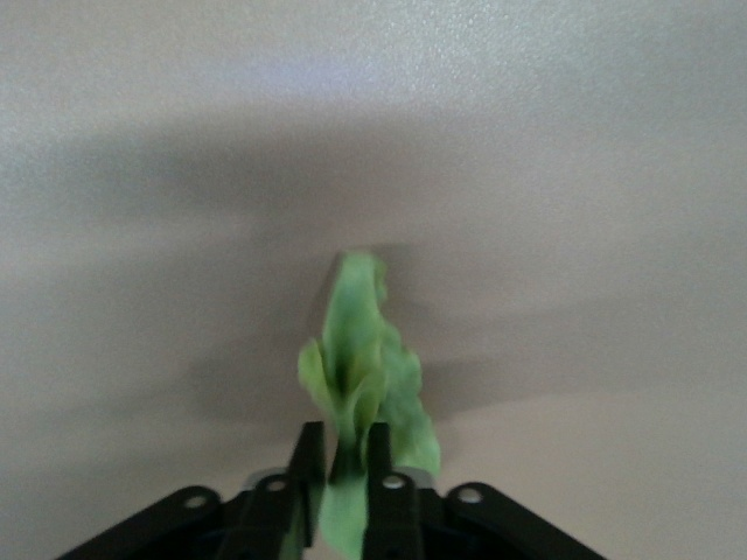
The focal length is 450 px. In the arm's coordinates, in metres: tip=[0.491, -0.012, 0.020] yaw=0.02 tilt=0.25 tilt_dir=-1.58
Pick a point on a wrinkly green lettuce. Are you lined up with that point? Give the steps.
Wrinkly green lettuce: pixel (358, 373)
Where the gripper would land: (346, 446)
Error right in the image ≈ 0.006 m
Error up in the image ≈ 0.040 m
Image right, in the arm's axes = (cos(yaw), sin(yaw)) = (cos(0.02), sin(0.02)) = (1.000, 0.020)
Image up, in the arm's axes = (-sin(yaw), cos(yaw)) = (-0.020, 1.000)
Move = error right × image right + error up × image up = 0.006 × (1.000, 0.020) + 0.040 × (-0.020, 1.000) = (0.005, 0.040) m
Target = tip + move = (0.491, -0.012) + (0.005, 0.040) = (0.496, 0.028) m
Length of the move = √(0.005² + 0.040²) = 0.040 m
Lined up (within 0.02 m)? 0.040 ≥ 0.02, so no
